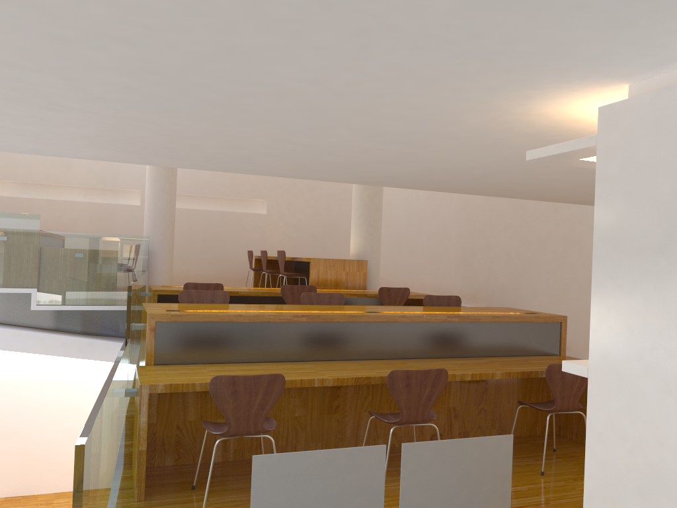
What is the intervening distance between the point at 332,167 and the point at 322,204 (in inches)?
375

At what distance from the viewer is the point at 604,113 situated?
0.82 meters

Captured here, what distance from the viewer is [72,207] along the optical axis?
9.60 meters

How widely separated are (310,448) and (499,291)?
464 cm

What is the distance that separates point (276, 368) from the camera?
3.60 m

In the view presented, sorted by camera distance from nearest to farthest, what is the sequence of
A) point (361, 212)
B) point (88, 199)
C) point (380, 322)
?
point (380, 322) < point (361, 212) < point (88, 199)

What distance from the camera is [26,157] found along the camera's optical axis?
9.36 m

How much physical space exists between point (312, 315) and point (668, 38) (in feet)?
11.0

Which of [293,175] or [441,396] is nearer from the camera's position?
[293,175]

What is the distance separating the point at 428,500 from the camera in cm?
204

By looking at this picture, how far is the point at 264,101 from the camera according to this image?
3.22 feet

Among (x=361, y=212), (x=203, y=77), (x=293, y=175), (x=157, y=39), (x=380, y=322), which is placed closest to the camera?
(x=157, y=39)

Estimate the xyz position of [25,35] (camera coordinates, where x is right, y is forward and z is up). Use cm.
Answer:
(-38, 72, 27)

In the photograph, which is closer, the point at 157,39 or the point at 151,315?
the point at 157,39

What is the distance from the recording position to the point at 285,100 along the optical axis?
3.18 ft

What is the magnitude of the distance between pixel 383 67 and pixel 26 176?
10.0m

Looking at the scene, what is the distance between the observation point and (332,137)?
4.08 ft

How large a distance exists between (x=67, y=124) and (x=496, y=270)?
7.19 metres

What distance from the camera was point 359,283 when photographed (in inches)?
294

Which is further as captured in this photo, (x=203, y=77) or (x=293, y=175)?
(x=293, y=175)

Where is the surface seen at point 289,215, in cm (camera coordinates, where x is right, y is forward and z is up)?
(-92, 1091, 71)

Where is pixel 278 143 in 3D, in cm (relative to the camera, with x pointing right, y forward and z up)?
(-14, 133, 25)

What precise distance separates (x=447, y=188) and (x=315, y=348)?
7.13ft
